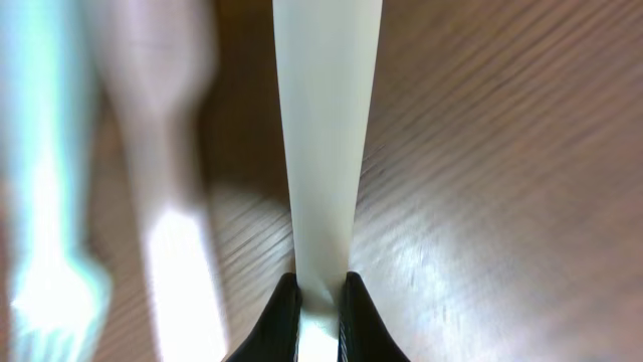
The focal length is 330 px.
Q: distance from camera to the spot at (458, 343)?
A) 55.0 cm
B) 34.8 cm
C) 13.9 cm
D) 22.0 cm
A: C) 13.9 cm
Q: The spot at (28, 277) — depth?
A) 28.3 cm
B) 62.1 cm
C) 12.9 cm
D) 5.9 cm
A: C) 12.9 cm
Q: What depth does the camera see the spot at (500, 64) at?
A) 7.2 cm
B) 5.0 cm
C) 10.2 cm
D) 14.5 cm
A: C) 10.2 cm
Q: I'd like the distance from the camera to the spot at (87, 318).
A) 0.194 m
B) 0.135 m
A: B) 0.135 m
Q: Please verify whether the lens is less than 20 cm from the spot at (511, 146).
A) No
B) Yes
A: B) Yes
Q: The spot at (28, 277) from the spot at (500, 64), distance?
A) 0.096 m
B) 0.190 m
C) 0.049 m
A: B) 0.190 m
